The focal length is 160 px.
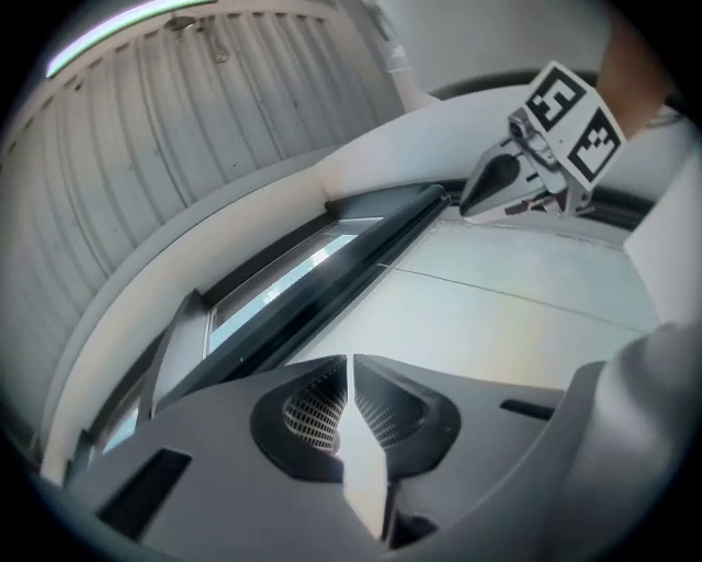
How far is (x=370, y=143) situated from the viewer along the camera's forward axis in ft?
1.81

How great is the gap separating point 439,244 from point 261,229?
2.720ft

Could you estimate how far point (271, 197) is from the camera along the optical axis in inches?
31.07

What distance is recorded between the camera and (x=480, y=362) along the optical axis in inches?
6.12

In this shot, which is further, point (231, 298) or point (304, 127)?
point (304, 127)

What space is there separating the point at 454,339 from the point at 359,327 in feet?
0.49

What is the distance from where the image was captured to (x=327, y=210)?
1006mm

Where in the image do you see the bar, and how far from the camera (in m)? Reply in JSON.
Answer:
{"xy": [351, 247], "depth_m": 0.284}

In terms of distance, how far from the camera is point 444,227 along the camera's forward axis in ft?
1.44

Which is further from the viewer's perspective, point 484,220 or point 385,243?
point 385,243

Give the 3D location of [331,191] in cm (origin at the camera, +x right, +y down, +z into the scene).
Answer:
(-11.4, -53.0, 92.9)

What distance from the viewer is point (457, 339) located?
7.54 inches

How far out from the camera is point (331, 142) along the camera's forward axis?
1.15 metres

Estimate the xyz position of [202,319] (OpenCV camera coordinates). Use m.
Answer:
(-0.586, 0.161, 0.516)

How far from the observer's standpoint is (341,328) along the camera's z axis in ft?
0.94

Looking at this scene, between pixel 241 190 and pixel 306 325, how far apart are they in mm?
959

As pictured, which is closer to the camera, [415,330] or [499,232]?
[415,330]

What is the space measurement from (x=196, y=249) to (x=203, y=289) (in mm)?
196
